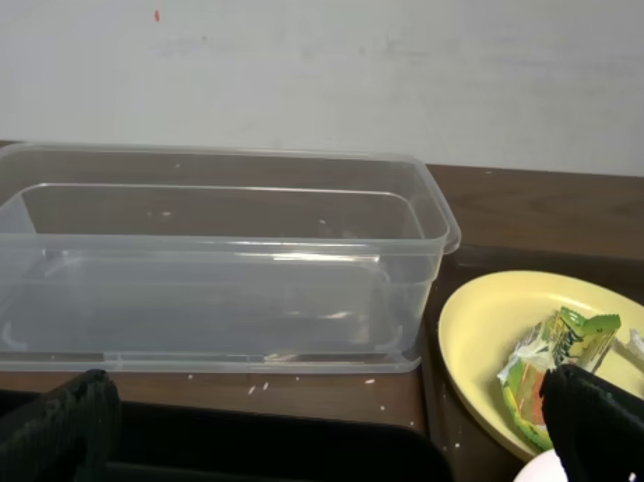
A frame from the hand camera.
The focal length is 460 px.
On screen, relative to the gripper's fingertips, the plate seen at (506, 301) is higher.
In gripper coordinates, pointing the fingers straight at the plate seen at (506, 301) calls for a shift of 14.3 centimeters right and 13.8 centimeters down.
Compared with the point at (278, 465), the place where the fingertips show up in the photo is higher.
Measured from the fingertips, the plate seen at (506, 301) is 30.5 centimeters away.
